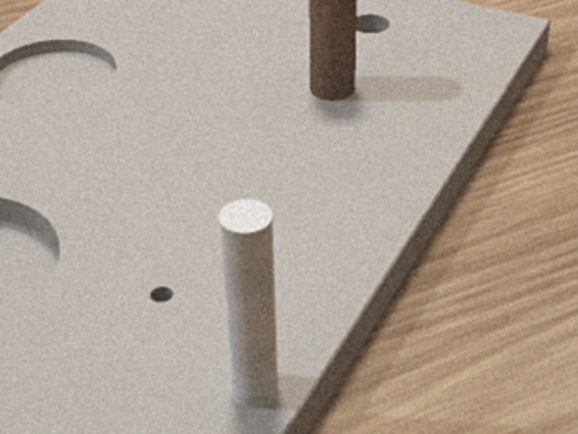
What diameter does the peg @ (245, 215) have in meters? 0.010m
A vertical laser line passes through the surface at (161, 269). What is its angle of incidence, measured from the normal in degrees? 0°
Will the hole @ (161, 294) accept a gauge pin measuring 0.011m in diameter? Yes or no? no
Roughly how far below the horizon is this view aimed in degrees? 38°
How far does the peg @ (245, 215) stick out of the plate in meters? 0.046m
